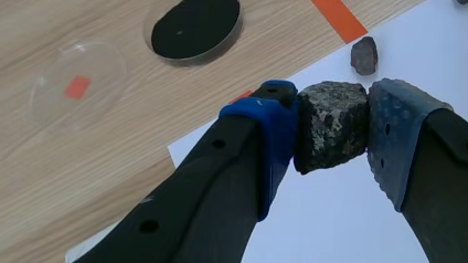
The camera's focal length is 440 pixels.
1. Would it be wrong to say the grey-brown speckled mineral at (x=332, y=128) is in the left half of the picture?
yes
2. Lit by the same flash from equal distance, which of the black powder dish at (x=200, y=27) or the grey-brown speckled mineral would block more of the light?
the black powder dish
3. If the hand sits mid-frame, which side of it, left or right, has less room to spare because of the grey-brown speckled mineral?
right
